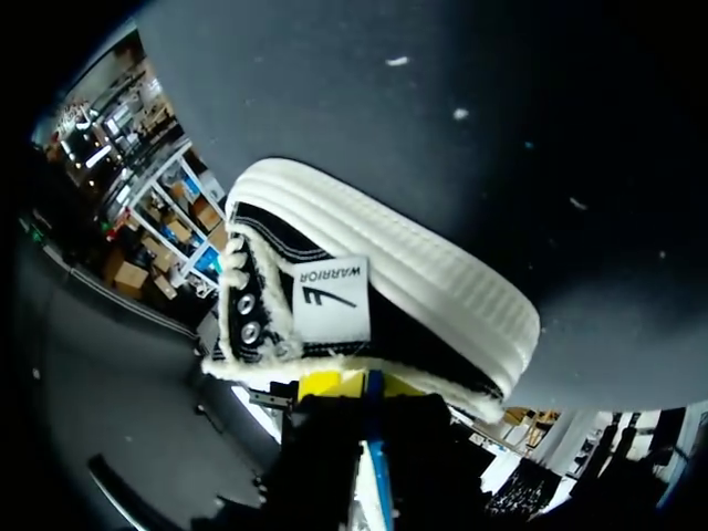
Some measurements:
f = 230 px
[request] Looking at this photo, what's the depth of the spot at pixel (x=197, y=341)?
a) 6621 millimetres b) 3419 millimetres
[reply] b)
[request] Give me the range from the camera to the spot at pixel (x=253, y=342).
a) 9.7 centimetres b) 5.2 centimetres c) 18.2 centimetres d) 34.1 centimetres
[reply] a)
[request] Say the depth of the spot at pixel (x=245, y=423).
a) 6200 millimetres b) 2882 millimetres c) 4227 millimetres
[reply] b)
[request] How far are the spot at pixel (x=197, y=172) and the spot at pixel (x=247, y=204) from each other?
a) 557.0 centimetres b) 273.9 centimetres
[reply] b)
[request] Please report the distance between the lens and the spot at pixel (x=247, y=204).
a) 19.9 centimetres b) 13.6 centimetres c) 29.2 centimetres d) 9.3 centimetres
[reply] b)
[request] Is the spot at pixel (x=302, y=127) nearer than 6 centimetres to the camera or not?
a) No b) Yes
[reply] a)
